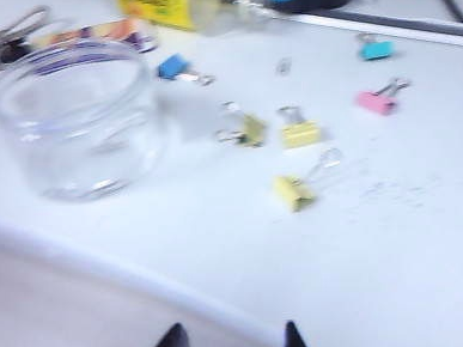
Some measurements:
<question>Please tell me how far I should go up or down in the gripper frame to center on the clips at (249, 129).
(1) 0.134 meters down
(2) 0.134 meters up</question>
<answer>(1)</answer>
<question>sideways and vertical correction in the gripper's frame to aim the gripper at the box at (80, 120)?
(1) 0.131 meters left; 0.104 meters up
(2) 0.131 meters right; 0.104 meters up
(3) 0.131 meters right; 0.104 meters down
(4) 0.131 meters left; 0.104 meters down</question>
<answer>(4)</answer>
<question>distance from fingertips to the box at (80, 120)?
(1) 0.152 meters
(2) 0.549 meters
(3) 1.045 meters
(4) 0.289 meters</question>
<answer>(4)</answer>
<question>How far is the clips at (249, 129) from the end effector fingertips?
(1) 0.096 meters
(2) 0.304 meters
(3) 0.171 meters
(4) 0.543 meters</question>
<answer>(2)</answer>
